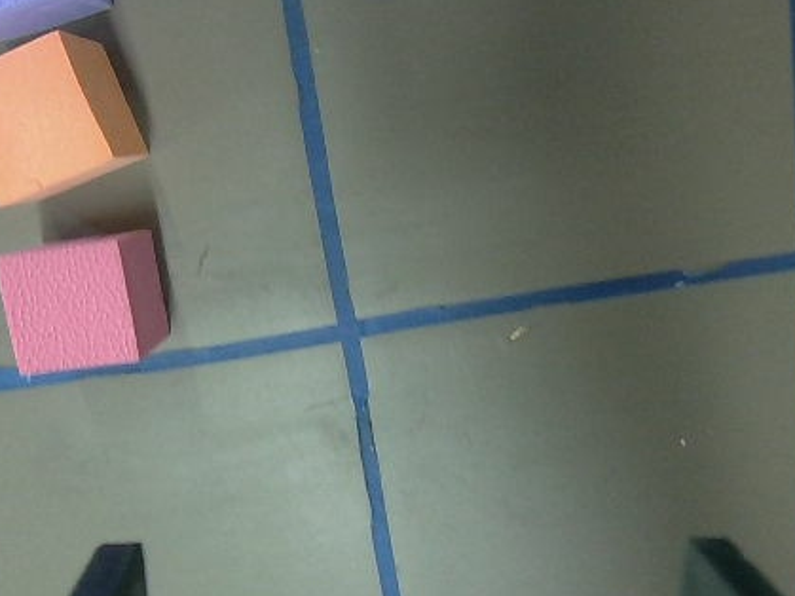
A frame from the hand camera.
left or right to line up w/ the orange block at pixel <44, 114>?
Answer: Left.
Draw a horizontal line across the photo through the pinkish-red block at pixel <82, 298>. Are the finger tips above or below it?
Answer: Below.
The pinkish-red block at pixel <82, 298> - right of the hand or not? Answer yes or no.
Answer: No.
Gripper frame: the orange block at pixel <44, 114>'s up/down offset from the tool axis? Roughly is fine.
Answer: 3 inches up.
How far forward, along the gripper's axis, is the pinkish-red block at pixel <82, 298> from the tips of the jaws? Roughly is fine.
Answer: 10 inches.
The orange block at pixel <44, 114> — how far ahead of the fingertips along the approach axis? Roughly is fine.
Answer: 10 inches.
